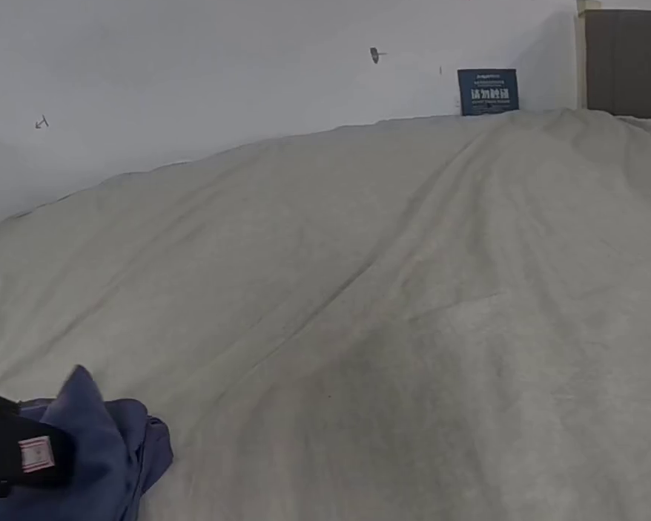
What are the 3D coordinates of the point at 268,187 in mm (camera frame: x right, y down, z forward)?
(-85, -113, 642)

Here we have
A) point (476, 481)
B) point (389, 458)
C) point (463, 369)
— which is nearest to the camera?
point (476, 481)

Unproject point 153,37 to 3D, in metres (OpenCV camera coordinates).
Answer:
(-0.443, -0.646, 1.030)

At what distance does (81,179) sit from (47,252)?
2.108 feet

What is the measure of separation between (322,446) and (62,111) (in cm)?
129.8

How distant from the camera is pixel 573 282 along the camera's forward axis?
318 mm

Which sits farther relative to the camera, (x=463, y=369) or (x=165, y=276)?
(x=165, y=276)

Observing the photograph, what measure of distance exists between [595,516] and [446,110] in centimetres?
116.4

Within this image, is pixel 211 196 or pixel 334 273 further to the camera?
pixel 211 196

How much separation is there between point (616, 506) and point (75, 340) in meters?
0.45

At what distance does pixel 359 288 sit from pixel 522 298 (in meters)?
0.13

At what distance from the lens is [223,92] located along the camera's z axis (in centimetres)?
111.3

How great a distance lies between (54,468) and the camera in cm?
17.7

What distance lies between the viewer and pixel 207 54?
3.497 ft

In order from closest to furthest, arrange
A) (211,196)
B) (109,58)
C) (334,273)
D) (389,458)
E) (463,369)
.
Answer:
(389,458), (463,369), (334,273), (211,196), (109,58)

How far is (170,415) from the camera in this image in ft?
0.85

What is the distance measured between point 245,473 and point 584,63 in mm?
1310

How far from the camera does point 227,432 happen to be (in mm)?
240

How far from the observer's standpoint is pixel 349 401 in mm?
247

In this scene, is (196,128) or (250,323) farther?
(196,128)

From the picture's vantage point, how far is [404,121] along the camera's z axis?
1018 millimetres

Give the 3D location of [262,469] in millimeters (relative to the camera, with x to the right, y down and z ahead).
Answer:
(-35, 115, 212)

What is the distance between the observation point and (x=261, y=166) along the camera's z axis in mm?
783
